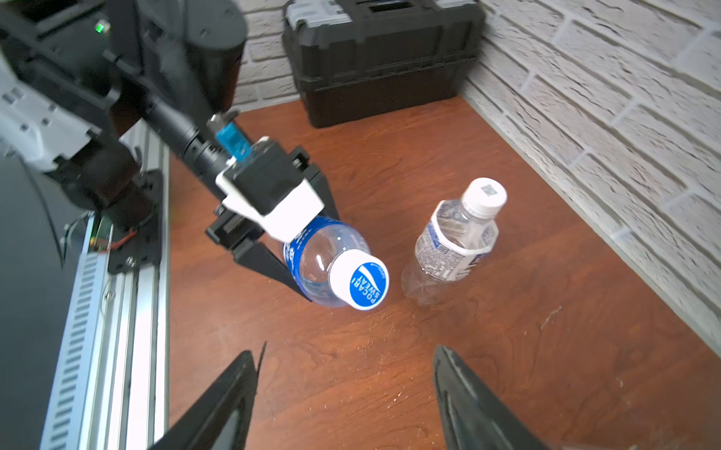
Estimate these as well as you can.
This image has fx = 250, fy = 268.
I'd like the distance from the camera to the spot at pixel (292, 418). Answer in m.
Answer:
Roughly 0.302 meters.
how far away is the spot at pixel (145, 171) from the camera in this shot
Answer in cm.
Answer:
Roughly 48.5 centimeters.
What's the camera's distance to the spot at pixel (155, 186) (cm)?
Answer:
Roughly 46.6 centimeters.
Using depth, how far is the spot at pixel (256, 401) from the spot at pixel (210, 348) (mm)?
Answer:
Roughly 90 millimeters.
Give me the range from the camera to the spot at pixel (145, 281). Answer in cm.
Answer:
Roughly 38.4 centimeters.
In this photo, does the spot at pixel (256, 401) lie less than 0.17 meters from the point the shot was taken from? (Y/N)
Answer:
N.
